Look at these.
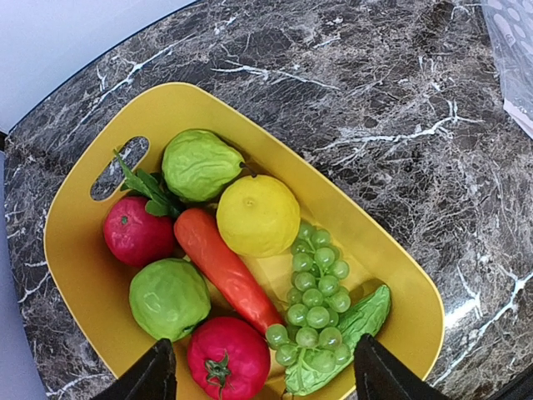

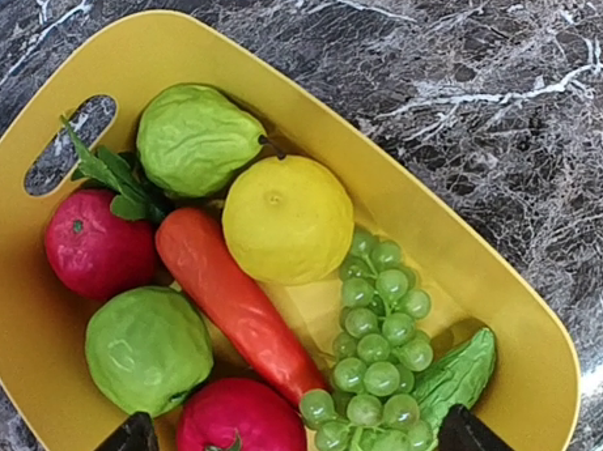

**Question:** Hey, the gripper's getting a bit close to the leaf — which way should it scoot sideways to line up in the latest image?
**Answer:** Left

